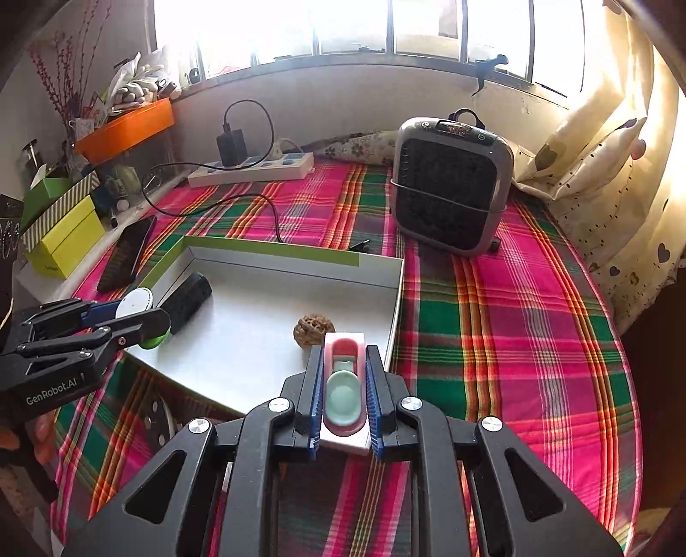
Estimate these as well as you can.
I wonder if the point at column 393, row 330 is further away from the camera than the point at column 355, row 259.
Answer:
No.
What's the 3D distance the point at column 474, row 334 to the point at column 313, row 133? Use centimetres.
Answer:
~47.7 cm.
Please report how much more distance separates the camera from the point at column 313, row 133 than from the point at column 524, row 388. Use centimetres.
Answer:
~31.1 cm.
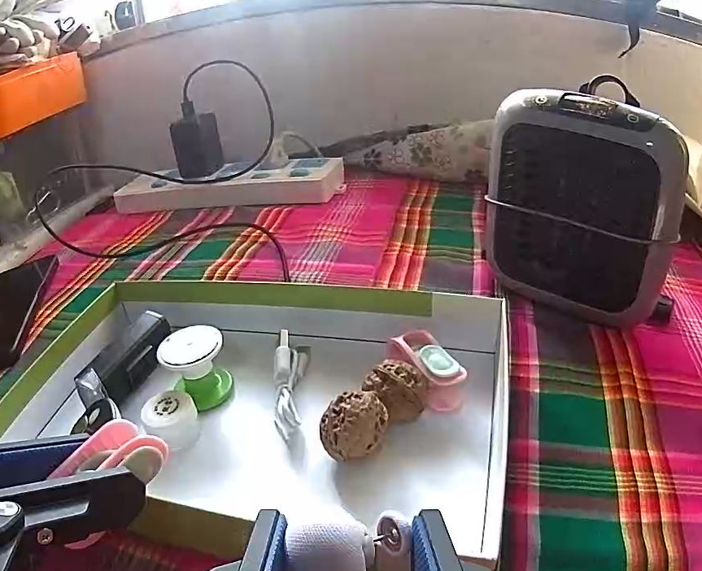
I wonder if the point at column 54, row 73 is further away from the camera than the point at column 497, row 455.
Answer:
Yes.
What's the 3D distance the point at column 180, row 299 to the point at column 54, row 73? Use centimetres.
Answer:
~45.4 cm.
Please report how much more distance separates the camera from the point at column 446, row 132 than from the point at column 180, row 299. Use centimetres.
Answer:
~20.1 cm.
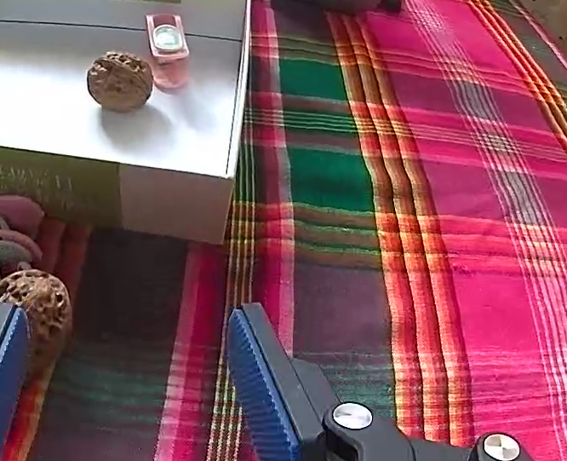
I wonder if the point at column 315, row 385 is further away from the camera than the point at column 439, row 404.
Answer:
No.
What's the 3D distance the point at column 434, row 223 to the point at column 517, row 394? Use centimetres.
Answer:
~8.2 cm.
